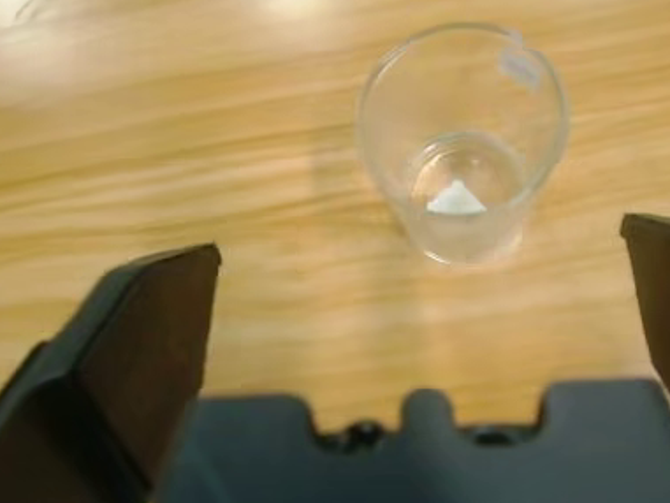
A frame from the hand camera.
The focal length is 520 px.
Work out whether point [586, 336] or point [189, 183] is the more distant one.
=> Point [189, 183] sits farther back.
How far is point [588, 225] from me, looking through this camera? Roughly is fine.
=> 23 centimeters from the camera.
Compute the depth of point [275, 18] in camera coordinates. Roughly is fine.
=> Around 30 centimeters.
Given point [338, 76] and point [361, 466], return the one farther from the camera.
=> Probably point [338, 76].
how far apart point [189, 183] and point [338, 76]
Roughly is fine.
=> Just about 10 centimeters.
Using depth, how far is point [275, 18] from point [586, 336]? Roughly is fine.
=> My estimate is 23 centimeters.
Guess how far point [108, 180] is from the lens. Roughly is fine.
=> It's roughly 30 centimeters from the lens.
